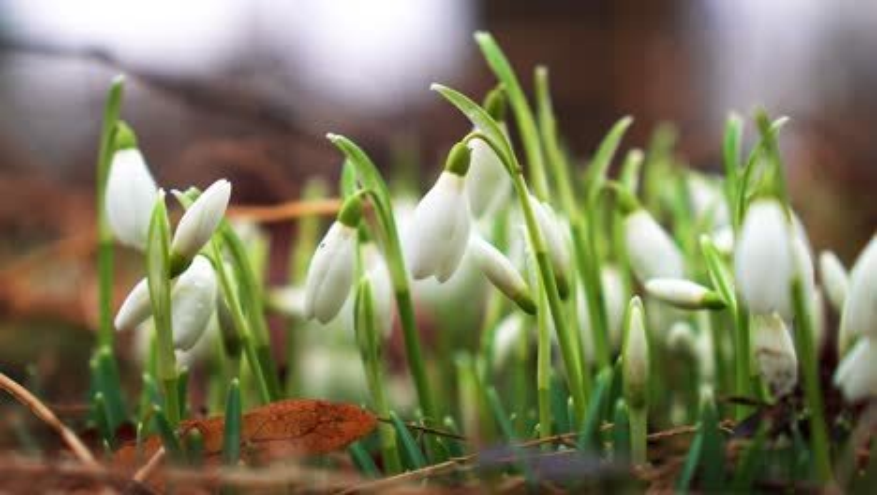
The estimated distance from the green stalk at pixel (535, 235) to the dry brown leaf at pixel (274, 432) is 63 millimeters.
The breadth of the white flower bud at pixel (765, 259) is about 10 millimeters.
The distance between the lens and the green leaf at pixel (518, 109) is 387 millimeters.
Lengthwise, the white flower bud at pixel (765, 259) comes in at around 19 millimeters.
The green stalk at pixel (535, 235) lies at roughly 341 millimeters from the camera.
